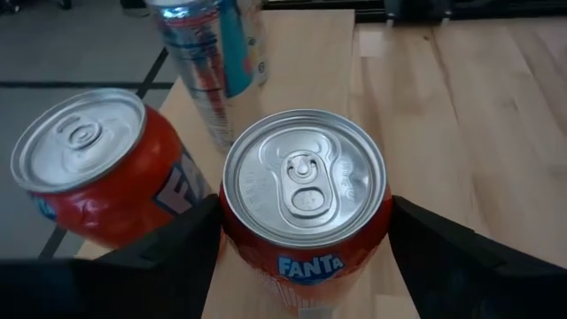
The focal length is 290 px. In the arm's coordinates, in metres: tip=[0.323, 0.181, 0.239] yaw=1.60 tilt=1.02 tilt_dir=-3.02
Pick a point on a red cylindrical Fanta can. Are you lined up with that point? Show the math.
Red cylindrical Fanta can: at (306, 198)
Going straight down, the gripper lands at: (311, 212)
Error right in the picture ≈ 0.000 m
Error up in the picture ≈ -0.006 m, after correcting for the viewing angle (in raw pixels, the point is above the landing spot)
Picture right, in the arm's axes = (cos(yaw), sin(yaw)) = (cos(1.60), sin(1.60)) = (-0.029, 1.000)
Picture up, in the arm's axes = (-sin(yaw), cos(yaw)) = (-1.000, -0.029)
Move = error right × picture right + error up × picture up = 0.000 × (-0.029, 1.000) + (-0.006) × (-1.000, -0.029) = (0.006, 0.000) m
Target = tip + move = (0.323, 0.181) + (0.006, 0.000) = (0.329, 0.181) m
Distance to move = √(0.006² + 0.000²) = 0.006 m
Lined up (within 0.02 m)? 0.006 < 0.02, so yes
